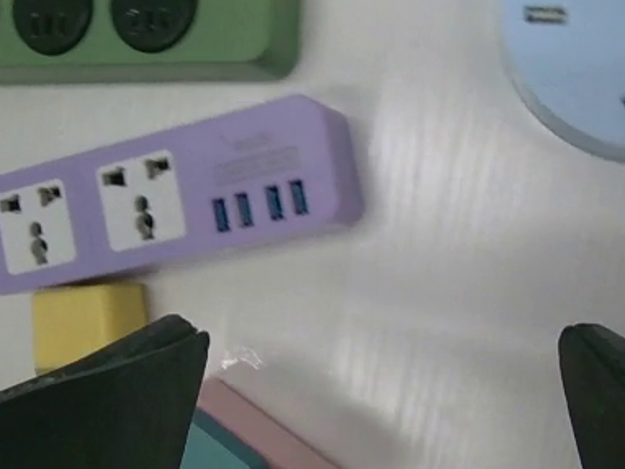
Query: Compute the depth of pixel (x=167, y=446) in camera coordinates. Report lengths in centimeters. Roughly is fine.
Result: 13 centimeters
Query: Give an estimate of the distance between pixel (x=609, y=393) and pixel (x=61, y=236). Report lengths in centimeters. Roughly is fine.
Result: 22 centimeters
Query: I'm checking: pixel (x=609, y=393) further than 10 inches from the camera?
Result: nope
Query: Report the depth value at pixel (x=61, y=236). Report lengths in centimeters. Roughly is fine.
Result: 27 centimeters
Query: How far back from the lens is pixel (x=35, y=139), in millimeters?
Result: 308 millimeters
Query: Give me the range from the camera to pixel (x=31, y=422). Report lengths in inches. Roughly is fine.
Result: 4 inches
